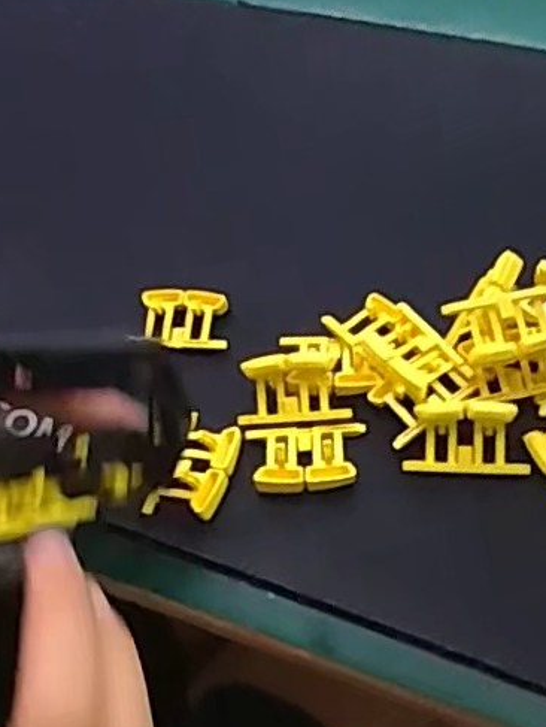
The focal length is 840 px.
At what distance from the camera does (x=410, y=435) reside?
30.8 centimetres

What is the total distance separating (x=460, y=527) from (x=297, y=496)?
0.196 ft

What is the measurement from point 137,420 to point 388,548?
0.10 m

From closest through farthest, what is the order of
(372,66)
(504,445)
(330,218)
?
(504,445) < (372,66) < (330,218)

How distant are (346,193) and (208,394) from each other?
0.798 ft

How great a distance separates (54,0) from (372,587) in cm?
41.5

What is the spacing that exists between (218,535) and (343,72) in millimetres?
287

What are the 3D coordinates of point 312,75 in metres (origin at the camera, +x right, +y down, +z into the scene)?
(0.023, -0.163, 0.482)

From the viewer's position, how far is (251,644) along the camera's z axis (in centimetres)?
28.9

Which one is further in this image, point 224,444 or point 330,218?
point 330,218

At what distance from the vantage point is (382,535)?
29.6 cm

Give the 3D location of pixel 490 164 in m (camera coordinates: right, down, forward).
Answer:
(0.132, -0.121, 0.512)

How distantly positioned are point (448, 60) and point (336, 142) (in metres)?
0.09

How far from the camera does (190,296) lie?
0.36 meters

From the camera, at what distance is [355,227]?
0.57 metres

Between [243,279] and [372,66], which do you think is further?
[243,279]

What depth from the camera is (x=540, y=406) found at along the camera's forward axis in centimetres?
31.0

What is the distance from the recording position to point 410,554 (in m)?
0.29

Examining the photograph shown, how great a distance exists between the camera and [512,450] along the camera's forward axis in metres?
0.30

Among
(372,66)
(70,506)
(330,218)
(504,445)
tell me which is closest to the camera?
(70,506)

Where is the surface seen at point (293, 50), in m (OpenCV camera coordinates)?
(0.011, -0.172, 0.468)

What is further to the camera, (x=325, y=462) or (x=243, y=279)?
(x=243, y=279)

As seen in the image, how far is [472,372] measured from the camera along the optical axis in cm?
31.2
